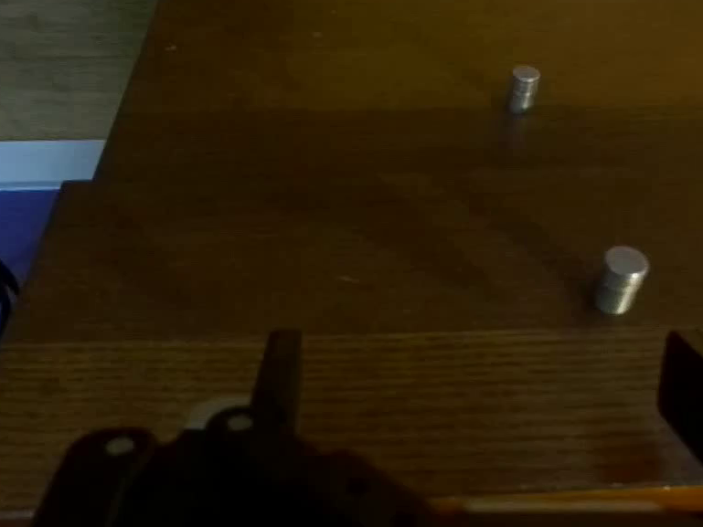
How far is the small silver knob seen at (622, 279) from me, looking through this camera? From the look of it, the small silver knob seen at (622, 279) is 18.7 cm from the camera.
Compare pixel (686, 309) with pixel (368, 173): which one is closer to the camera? From the camera's viewpoint, the closer of pixel (686, 309) and pixel (368, 173) is pixel (686, 309).
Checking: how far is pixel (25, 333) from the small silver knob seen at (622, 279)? A string stretched from pixel (25, 333) to the small silver knob seen at (622, 279) would measure 16.8 cm.
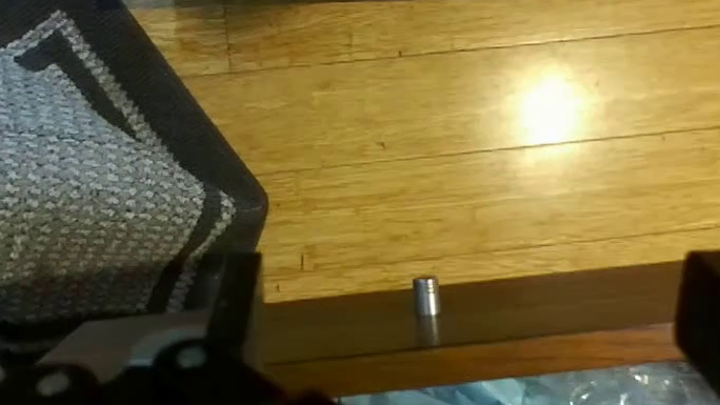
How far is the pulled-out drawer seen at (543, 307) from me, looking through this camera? From the look of it, the pulled-out drawer seen at (543, 307) is 35.4 cm from the camera.
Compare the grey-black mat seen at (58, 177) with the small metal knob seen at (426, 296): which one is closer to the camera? From the camera's viewpoint, the closer of the grey-black mat seen at (58, 177) and the small metal knob seen at (426, 296) is the small metal knob.
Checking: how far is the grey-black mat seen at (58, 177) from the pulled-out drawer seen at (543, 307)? A string stretched from the grey-black mat seen at (58, 177) to the pulled-out drawer seen at (543, 307) would measure 67.1 cm.
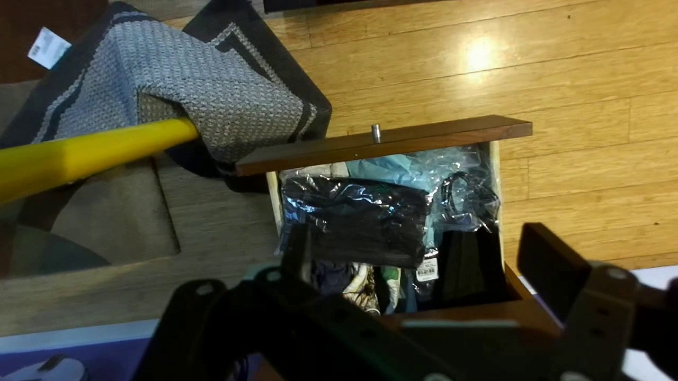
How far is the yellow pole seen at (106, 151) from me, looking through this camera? From the look of it, the yellow pole seen at (106, 151) is 68.3 cm from the camera.
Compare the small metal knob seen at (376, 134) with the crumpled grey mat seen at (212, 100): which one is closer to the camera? From the camera's viewpoint, the closer of the small metal knob seen at (376, 134) and the crumpled grey mat seen at (212, 100) is the small metal knob.
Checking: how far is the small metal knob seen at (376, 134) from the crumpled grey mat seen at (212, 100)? A string stretched from the small metal knob seen at (376, 134) to the crumpled grey mat seen at (212, 100) would measure 64.6 cm.
